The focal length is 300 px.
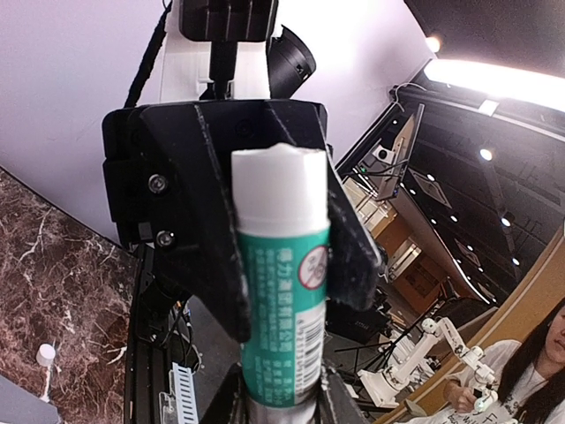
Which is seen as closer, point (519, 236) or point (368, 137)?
point (368, 137)

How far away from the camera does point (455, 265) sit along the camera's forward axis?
5.052 metres

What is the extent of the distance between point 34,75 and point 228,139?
26.64 inches

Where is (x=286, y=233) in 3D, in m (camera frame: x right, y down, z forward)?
(0.002, 0.004, 0.059)

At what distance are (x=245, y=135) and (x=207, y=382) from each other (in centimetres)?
51.4

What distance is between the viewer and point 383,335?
378.8cm

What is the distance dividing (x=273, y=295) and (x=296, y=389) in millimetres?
28

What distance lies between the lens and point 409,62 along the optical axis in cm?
69.5

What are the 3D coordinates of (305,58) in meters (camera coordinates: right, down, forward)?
(0.021, -0.104, 0.186)

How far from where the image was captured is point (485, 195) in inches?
140.27

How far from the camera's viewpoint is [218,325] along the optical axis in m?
0.672

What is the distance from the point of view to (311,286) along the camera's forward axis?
0.063 m

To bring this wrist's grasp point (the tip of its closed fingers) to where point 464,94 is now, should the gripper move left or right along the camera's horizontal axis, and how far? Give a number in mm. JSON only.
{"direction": "right", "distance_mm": 376}

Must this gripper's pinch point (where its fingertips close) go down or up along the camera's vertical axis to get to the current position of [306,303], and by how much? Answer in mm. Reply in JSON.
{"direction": "up", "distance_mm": 35}

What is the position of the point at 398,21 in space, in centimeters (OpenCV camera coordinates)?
(32.2, -49.9, 63.6)

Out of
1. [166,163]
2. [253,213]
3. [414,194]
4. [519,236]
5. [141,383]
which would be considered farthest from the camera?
[414,194]

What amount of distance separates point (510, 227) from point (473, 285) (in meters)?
1.990

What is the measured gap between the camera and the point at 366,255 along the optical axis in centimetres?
6.8

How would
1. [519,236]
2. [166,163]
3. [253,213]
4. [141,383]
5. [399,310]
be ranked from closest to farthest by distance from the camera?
[253,213], [166,163], [141,383], [519,236], [399,310]

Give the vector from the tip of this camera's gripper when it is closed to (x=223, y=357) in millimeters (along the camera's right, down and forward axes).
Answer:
(-110, 248, 491)

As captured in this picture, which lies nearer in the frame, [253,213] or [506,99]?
[253,213]

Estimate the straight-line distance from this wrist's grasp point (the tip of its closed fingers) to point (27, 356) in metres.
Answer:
0.390

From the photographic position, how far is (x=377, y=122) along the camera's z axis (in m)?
0.742

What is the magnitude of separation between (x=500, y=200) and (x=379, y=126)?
3812 mm

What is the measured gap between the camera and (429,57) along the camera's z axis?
70.2 centimetres

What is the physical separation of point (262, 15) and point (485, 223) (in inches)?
198.44

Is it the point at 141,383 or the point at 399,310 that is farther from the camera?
the point at 399,310
